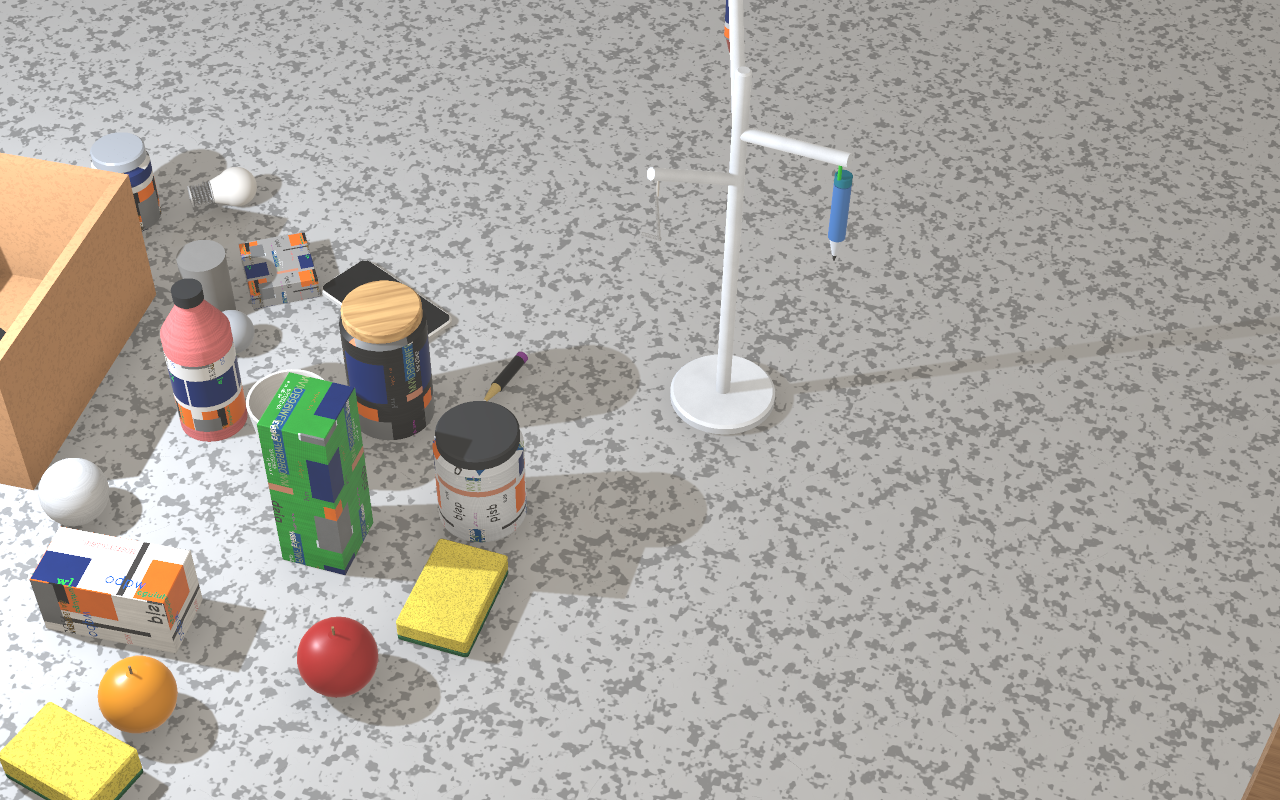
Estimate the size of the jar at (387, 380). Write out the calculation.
Physical size: about 16.6 cm
Opposite edges: (379, 281), (393, 439)
Size in pixels = sqrt((393 - 379)^2 + (439 - 281)^2) = 159 px
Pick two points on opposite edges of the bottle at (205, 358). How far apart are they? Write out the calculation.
Physical size: about 6.8 cm
Opposite edges: (167, 367), (235, 351)
Size in pixels = sqrt((235 - 167)^2 + (367 - 351)^2) = 70 px
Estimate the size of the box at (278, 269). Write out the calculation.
Physical size: about 7.4 cm
Opposite edges: (245, 276), (312, 263)
Size in pixels = sqrt((312 - 245)^2 + (276 - 263)^2) = 68 px
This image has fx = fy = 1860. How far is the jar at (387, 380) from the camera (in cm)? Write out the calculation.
Depth = focal length * physical size / size in pixels = 1860 * 16.6 / 159 = 194.2 cm
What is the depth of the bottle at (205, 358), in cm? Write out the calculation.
Depth = focal length * physical size / size in pixels = 1860 * 6.8 / 70 = 180.7 cm
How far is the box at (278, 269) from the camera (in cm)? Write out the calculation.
Depth = focal length * physical size / size in pixels = 1860 * 7.4 / 68 = 202.4 cm
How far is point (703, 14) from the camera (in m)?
2.469
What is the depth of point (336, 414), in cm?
168.2
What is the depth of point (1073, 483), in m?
1.895
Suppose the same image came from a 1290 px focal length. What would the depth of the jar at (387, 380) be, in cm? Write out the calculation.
Depth = focal length * physical size / size in pixels = 1290 * 16.6 / 159 = 134.7 cm
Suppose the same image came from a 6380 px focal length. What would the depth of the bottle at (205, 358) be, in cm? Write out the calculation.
Depth = focal length * physical size / size in pixels = 6380 * 6.8 / 70 = 619.8 cm
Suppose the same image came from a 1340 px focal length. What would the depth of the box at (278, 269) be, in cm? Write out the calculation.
Depth = focal length * physical size / size in pixels = 1340 * 7.4 / 68 = 145.8 cm
